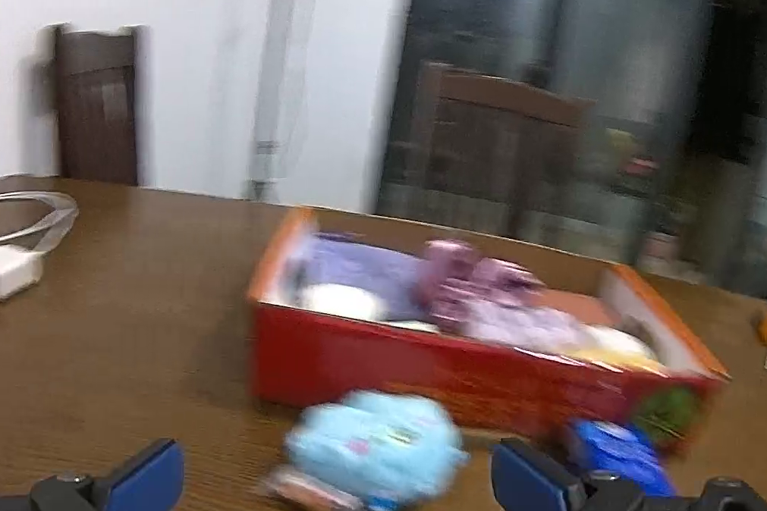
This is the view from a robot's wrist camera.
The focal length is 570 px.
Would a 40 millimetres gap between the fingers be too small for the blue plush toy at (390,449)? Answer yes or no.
Yes.
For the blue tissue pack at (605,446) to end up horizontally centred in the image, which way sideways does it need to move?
left
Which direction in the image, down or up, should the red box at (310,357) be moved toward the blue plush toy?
down
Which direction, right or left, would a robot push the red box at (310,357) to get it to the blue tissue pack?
right
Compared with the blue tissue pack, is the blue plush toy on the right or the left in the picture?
left
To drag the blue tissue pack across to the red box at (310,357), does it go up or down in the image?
up
